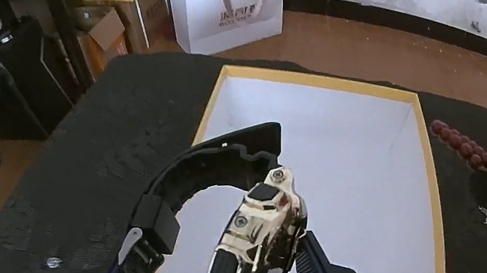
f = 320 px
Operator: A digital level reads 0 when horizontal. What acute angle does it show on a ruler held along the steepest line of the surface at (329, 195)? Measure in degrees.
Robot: Approx. 1 degree.
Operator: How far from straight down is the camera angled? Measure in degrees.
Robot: Approx. 41 degrees.
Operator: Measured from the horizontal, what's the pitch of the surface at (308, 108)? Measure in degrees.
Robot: Approx. 89 degrees.
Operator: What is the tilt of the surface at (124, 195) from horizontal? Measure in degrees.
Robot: Approx. 0 degrees.
